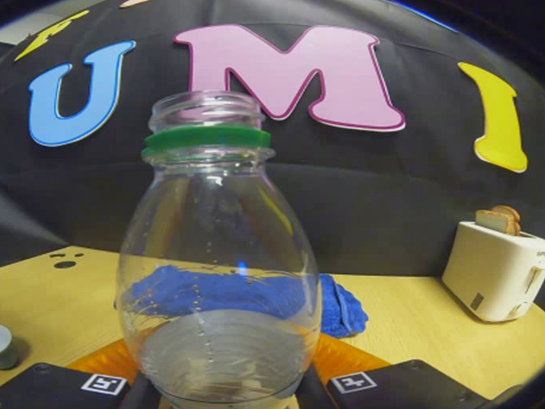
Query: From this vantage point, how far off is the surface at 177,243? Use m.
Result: 0.062 metres
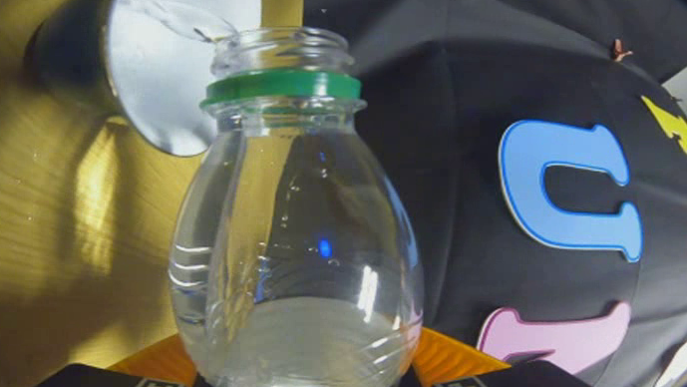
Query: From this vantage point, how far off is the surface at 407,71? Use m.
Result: 0.441 metres
